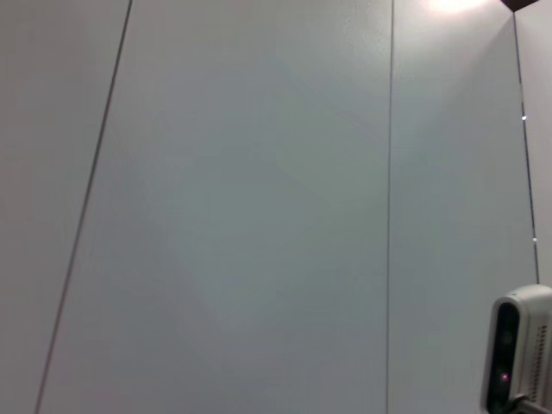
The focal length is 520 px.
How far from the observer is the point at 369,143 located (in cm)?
70.0

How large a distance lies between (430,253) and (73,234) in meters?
0.482

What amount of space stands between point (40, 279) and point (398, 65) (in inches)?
22.64

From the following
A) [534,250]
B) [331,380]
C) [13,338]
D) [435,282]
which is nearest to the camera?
[13,338]

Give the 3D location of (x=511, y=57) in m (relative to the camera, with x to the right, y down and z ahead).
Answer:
(0.452, -0.285, 0.993)

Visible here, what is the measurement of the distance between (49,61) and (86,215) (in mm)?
141

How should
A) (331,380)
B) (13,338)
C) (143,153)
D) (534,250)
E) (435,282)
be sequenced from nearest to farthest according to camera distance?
(13,338)
(143,153)
(331,380)
(435,282)
(534,250)

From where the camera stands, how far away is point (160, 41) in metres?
0.539

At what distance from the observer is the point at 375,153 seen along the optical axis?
2.306 ft

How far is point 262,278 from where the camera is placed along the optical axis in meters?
0.552

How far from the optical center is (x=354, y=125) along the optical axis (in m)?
0.691

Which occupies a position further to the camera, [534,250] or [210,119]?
[534,250]

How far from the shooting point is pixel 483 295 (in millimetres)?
785

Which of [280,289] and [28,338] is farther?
[280,289]

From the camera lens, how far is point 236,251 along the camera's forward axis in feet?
1.771

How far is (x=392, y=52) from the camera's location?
0.771 meters

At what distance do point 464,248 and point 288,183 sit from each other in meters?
0.332

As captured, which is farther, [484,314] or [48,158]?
[484,314]

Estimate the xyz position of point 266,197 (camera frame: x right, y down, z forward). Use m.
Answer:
(-0.005, -0.013, 0.577)

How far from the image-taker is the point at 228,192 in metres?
0.548

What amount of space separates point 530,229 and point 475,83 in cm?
26.6

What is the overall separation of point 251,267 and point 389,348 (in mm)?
221

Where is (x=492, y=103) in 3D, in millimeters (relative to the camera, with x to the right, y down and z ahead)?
(382, -183, 913)
